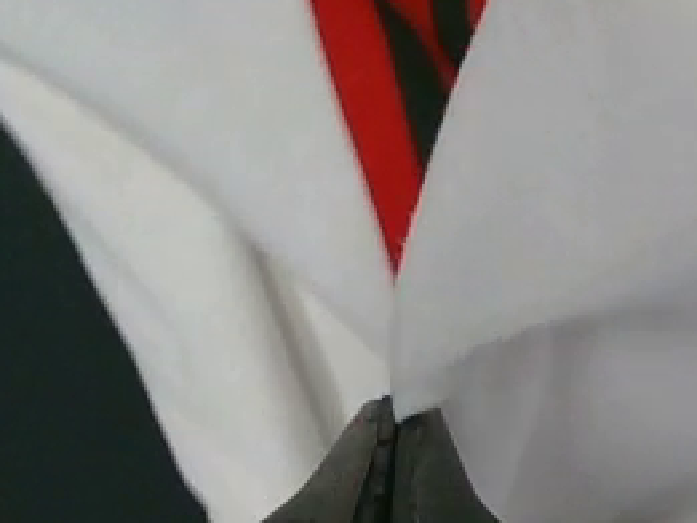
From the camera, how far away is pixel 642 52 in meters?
0.141

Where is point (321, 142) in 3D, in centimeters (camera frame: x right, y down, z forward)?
(-0.4, -1.9, 17.1)

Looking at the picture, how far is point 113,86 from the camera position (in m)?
0.181

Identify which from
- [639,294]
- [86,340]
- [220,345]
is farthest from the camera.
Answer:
[86,340]

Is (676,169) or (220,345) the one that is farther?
(220,345)

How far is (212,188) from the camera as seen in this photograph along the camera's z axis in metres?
0.180

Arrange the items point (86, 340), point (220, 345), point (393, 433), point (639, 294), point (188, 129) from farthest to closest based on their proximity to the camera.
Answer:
point (86, 340)
point (220, 345)
point (188, 129)
point (639, 294)
point (393, 433)

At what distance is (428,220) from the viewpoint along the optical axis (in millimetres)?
152

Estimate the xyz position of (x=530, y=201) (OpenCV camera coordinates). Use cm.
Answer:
(2.6, -0.8, 14.6)

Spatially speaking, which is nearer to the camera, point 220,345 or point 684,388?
point 684,388

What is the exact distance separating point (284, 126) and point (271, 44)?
0.043ft

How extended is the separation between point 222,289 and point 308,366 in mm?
23

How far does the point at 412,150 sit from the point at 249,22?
33mm

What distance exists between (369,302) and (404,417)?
43 millimetres

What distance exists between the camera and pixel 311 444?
0.666 ft

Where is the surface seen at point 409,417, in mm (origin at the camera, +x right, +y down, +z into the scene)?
(8, 20, 136)

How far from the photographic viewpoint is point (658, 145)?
0.142 meters

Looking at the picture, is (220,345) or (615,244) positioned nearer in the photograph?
(615,244)

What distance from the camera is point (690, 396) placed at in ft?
0.526

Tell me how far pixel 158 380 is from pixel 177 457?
1.8 centimetres

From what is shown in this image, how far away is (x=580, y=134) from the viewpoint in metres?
0.144

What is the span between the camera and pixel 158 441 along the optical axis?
0.771 feet

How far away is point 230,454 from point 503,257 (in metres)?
0.085
